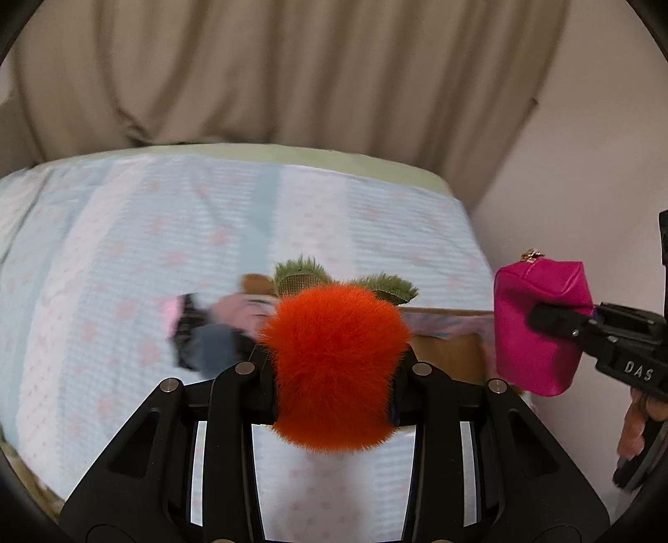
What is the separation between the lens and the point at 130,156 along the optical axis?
593 mm

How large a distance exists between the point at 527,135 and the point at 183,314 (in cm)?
101.0

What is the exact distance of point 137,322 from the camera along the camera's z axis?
13.85 inches

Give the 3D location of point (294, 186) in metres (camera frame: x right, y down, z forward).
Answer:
(-0.101, -0.178, 0.628)

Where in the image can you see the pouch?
(522, 348)

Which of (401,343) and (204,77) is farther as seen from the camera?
(204,77)

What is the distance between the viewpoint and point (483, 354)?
43.0 cm

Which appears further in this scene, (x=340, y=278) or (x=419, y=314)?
(x=340, y=278)

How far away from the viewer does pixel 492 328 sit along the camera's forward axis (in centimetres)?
42.0

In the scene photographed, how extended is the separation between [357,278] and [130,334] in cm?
45.3

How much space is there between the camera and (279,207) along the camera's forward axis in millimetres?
576

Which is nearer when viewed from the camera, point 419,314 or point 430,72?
point 419,314

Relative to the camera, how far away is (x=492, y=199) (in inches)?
31.08

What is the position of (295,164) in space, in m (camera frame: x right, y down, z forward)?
(-0.109, -0.257, 0.684)

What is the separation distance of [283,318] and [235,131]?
816 mm

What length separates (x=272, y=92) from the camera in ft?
2.170

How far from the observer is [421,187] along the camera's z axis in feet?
2.449

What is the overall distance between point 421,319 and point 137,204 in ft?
2.261

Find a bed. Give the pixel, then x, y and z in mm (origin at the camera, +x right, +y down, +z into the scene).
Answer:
(125, 259), at (-443, 7, 413)

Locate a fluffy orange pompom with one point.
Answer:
(334, 368)
